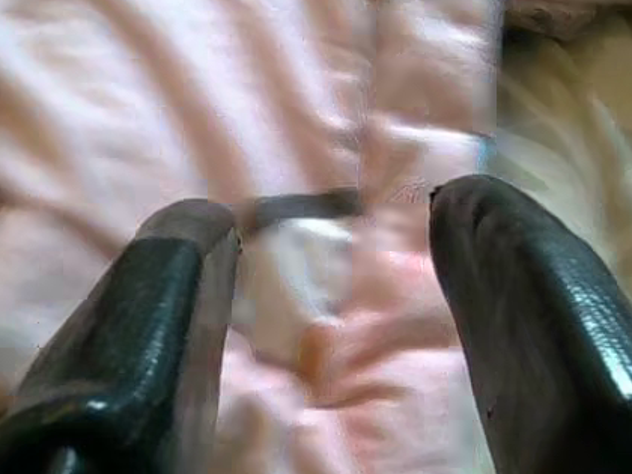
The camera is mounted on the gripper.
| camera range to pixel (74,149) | 17.6 cm |
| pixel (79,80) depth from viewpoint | 18.9 cm |
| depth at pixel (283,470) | 17.2 cm |
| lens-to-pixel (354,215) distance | 20.8 cm |
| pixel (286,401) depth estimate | 18.1 cm |
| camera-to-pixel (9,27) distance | 19.7 cm |
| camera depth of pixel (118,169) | 18.0 cm |
